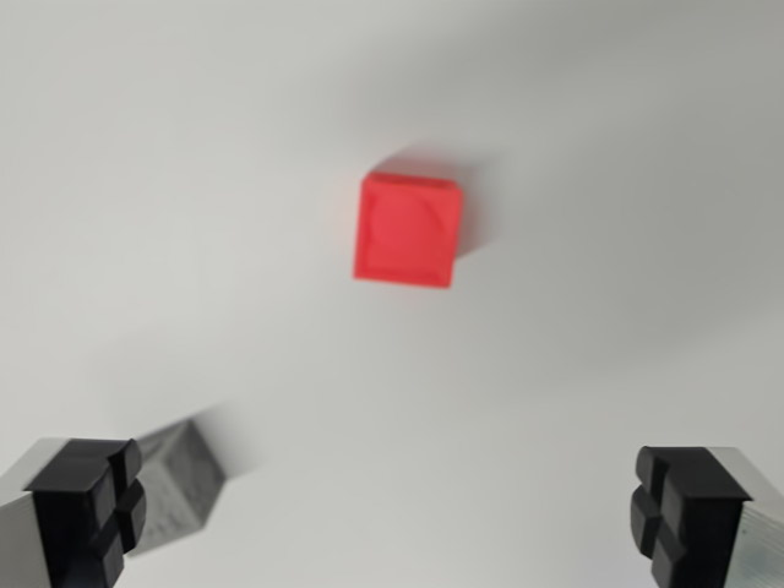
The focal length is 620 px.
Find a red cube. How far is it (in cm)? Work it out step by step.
Pixel: (409, 214)
Endpoints: (359, 224), (458, 235)
Apparent span = sqrt((458 - 359)^2 + (235 - 224)^2) = 100 px
Physical span: about 5.3 cm
Distance from the camera = focal length * physical span / apparent span = 620 * 5.3 / 100 = 32.9 cm
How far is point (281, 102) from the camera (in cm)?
35.7
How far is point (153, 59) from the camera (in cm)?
35.1
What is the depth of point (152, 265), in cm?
38.6
